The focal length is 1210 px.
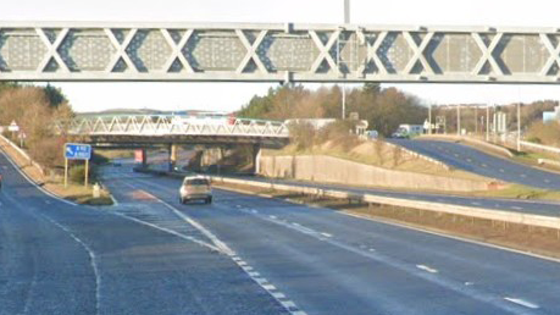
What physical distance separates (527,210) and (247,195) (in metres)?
31.0

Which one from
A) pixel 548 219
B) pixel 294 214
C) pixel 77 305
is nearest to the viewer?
pixel 77 305

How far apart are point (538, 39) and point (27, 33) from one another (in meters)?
20.1

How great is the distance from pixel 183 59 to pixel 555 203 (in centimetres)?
2284

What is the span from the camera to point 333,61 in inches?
1869

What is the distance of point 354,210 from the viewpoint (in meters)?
56.9

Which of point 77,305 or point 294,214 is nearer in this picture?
point 77,305

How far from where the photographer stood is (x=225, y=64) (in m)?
47.0

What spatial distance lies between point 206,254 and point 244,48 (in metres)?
17.8

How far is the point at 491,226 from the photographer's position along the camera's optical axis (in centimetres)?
4102

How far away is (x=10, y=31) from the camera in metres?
45.4

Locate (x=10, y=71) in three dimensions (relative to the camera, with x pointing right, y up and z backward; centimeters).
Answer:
(-1016, 326, -4506)

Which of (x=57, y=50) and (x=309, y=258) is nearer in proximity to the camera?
(x=309, y=258)

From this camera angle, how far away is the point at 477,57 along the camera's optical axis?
4901 centimetres

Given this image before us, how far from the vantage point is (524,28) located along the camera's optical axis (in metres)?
48.3

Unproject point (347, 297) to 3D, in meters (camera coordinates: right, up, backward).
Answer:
(1.10, -2.30, -19.92)

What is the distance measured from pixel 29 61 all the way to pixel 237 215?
1256 centimetres

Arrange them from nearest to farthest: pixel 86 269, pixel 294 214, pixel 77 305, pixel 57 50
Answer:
pixel 77 305 → pixel 86 269 → pixel 57 50 → pixel 294 214

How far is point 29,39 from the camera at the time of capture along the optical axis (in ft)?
149

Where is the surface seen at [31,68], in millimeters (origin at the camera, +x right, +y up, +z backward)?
(-9368, 3344, -45061)

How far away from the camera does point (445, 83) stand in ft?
158

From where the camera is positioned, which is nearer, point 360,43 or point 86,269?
point 86,269

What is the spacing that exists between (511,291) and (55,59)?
28.2 metres
